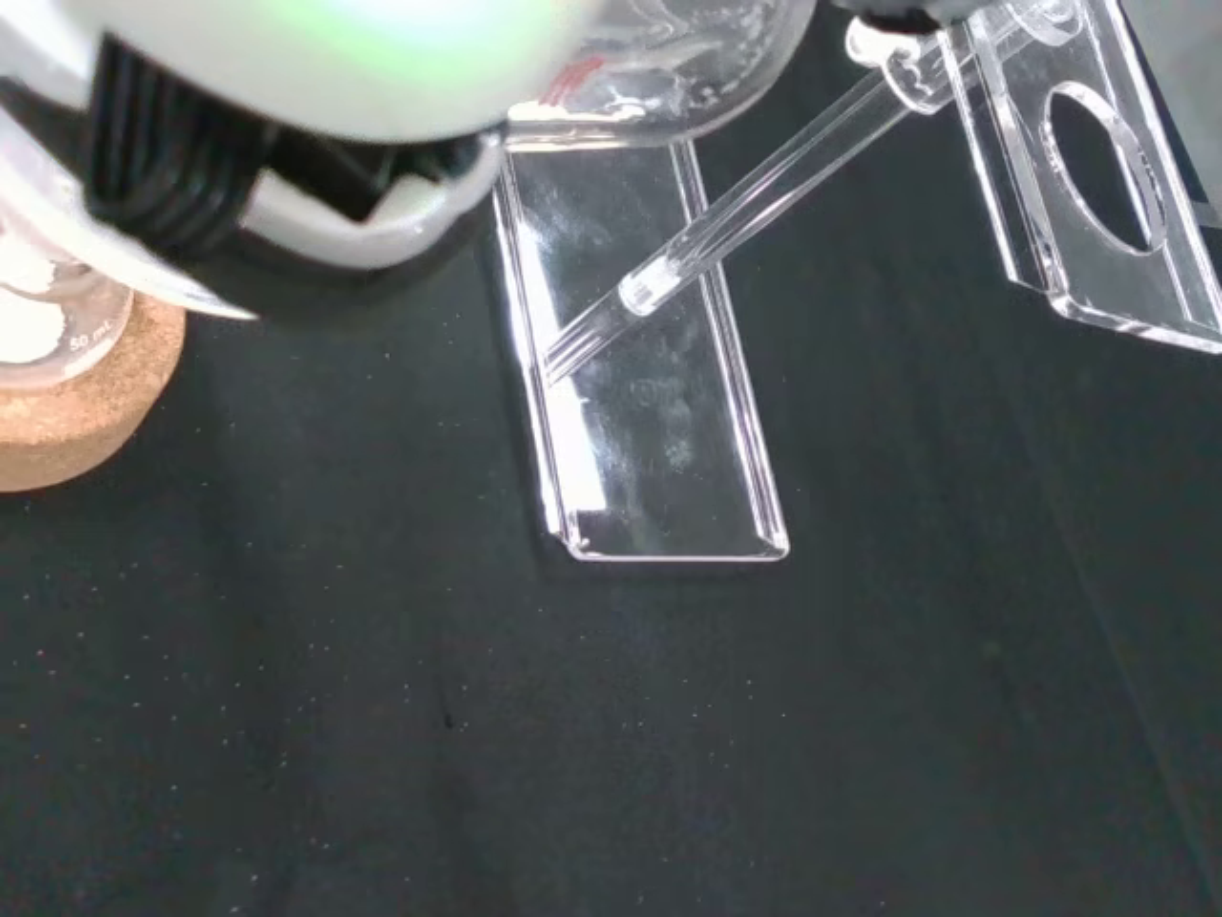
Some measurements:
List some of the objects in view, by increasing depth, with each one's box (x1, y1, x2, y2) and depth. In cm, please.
- clear glass beaker: [0, 189, 134, 390], 25.1 cm
- clear plastic tray: [941, 0, 1222, 353], 26.4 cm
- clear glass rod: [546, 71, 911, 384], 32.0 cm
- clear plastic tray: [496, 143, 789, 562], 39.6 cm
- clear acrylic stand: [498, 0, 1222, 560], 40.7 cm

